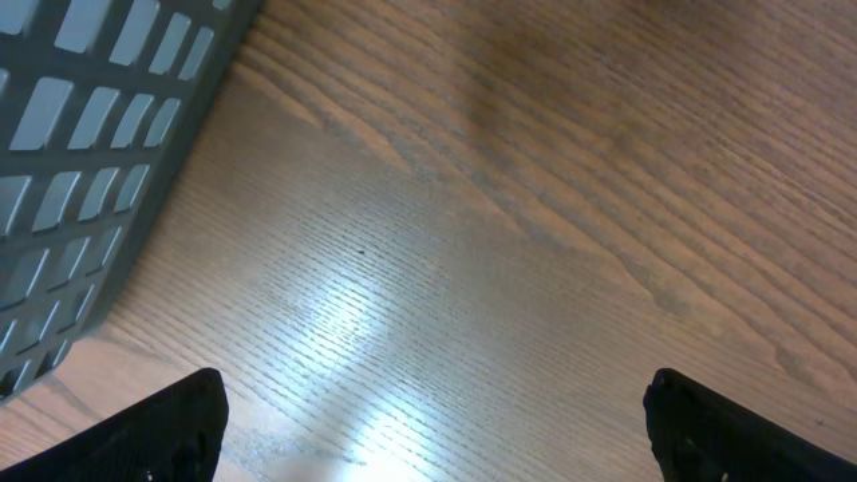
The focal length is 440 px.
**Question:** You're looking through the wrist camera. How would you move to aim straight at the grey slatted plastic basket @ (x=114, y=64)?
1: left by 0.113 metres; up by 0.061 metres 2: right by 0.113 metres; up by 0.061 metres 3: left by 0.113 metres; down by 0.061 metres 4: right by 0.113 metres; down by 0.061 metres
**Answer:** 1

**Question:** Along the line the hand is pointing, how far ahead of the fingertips does the grey slatted plastic basket @ (x=114, y=64) lie?
1: 0.045 metres 2: 0.095 metres
**Answer:** 2

